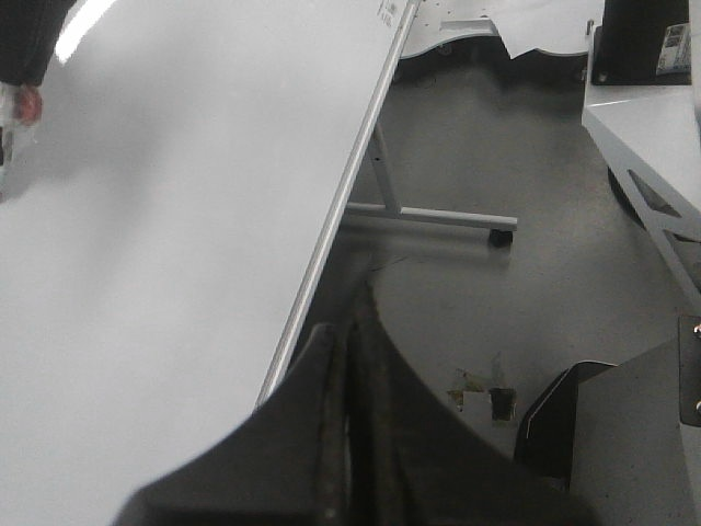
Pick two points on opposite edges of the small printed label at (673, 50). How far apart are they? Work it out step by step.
True size ≈ 3.9 cm
Endpoints: (673, 25), (673, 72)
Size in pixels = 72 - 25 = 47 px
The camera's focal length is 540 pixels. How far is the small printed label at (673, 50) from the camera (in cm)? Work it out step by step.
Depth = focal length × true size / size in pixels = 540 × 3.9 / 47 = 44.8 cm
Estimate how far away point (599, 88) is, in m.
0.48
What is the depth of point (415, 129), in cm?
159.0
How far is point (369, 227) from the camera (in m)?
1.43
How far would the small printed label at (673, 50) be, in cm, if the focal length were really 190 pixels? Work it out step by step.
Depth = focal length × true size / size in pixels = 190 × 3.9 / 47 = 15.8 cm
